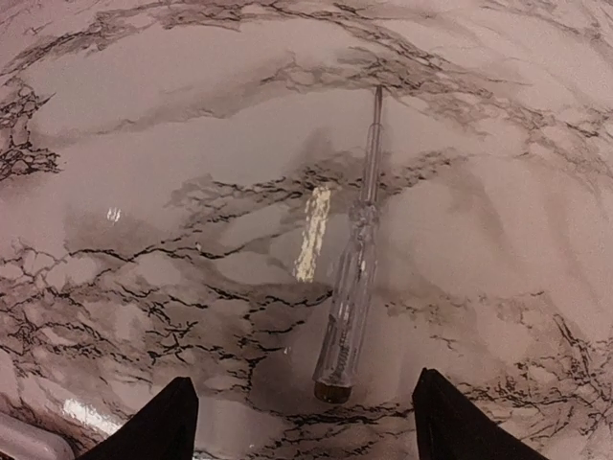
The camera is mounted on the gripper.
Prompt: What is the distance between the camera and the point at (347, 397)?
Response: 4.4 inches

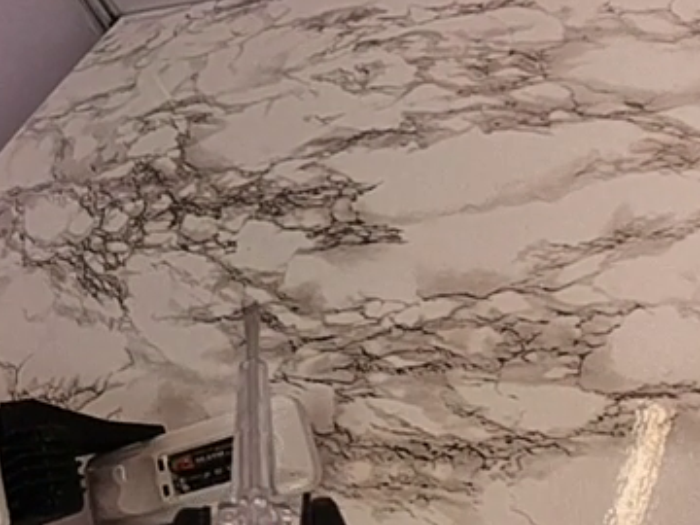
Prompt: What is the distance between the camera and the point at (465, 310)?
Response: 14.4 inches

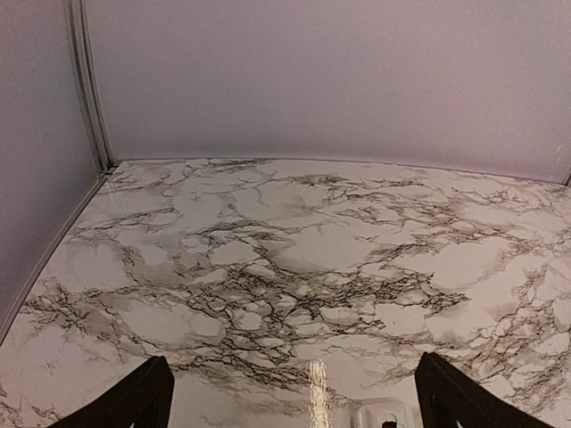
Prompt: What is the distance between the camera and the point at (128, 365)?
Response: 9.2 inches

